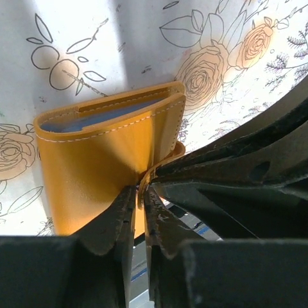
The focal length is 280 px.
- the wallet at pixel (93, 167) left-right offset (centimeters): 1.9 left
